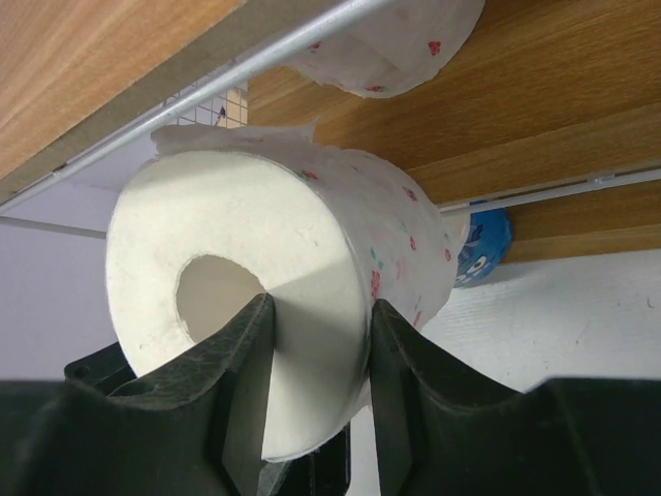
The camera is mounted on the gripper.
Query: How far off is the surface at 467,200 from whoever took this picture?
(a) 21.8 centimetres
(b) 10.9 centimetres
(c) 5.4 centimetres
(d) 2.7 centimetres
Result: a
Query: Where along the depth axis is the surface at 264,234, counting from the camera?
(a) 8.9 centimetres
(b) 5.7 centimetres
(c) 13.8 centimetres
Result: c
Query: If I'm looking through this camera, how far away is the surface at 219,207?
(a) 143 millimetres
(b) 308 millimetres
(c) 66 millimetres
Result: a
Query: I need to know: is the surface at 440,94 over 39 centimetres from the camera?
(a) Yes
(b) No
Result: b
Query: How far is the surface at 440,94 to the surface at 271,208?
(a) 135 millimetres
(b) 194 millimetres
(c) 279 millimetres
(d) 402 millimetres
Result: a
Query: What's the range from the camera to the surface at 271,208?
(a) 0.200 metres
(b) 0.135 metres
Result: b
